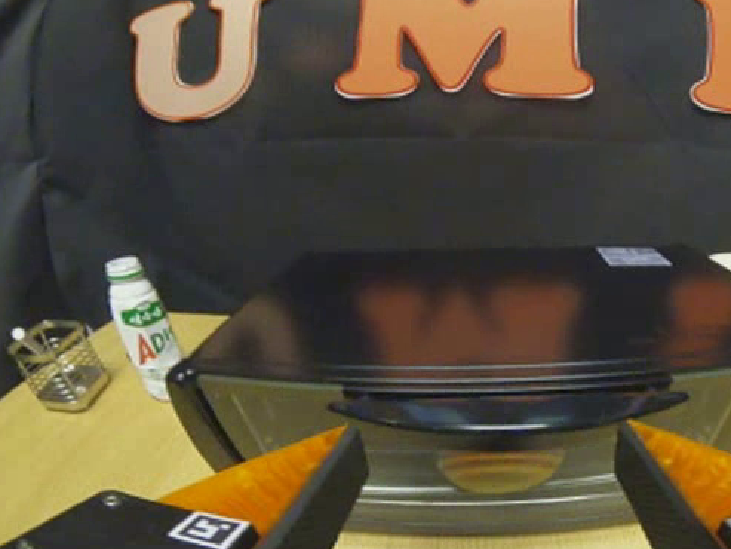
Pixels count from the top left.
The point at (708,158) and the point at (398,537): distance in inches?
27.8 inches
Does this frame include the green label?
Yes
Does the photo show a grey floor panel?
No
Could you estimate how far the dark curved handle at pixel (510,408) is from the camera in inches? (Use "skip" if it's out of view.)
7.2 inches
